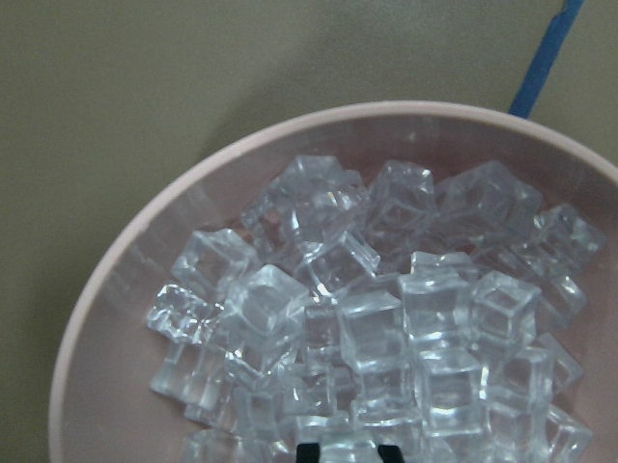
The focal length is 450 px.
Estimate the camera's range to the point at (40, 47). Use inches. Tell me briefly.
=> Close to 8.0 inches.
In this picture, how far from the camera is the point at (430, 133) (inches)? Tell me briefly.
=> It's roughly 5.2 inches from the lens.
Camera-to-point at (362, 304) range (inches)? Tell me briefly.
=> Maybe 6.4 inches.
Tell me the distance from the viewpoint to the point at (141, 22). Use inches. Tell me briefly.
=> Close to 8.0 inches.
Is the point at (385, 84) nearer to the camera than the point at (477, 118), or the other way round? Tell me briefly.
=> The point at (477, 118) is closest.
In three-dimensional space, how far apart are the point at (91, 198) and the point at (385, 84) (inches)? Tell me briefly.
=> It's about 5.9 inches.
